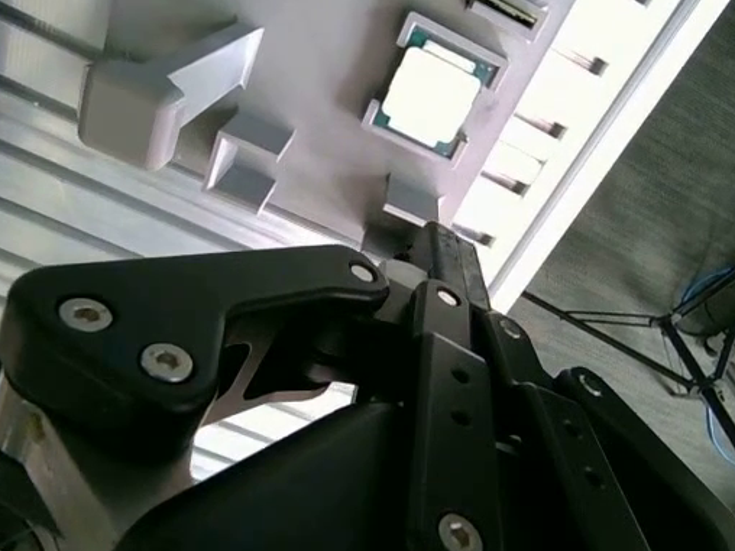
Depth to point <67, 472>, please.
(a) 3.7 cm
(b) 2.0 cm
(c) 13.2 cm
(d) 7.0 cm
d
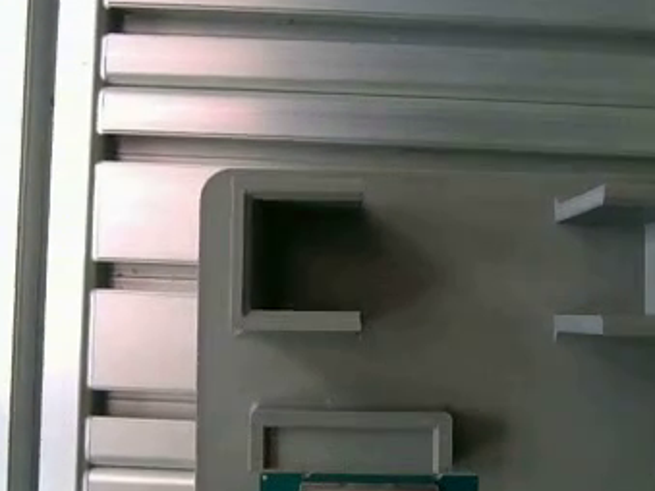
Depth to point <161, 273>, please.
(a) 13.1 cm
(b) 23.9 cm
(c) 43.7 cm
b
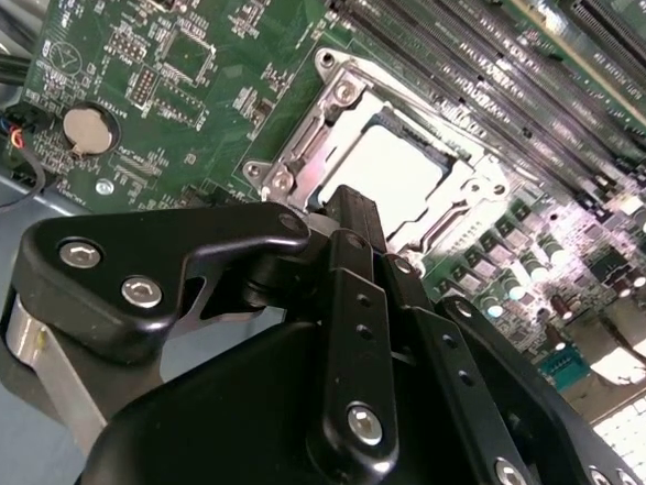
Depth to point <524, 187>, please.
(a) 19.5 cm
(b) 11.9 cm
a
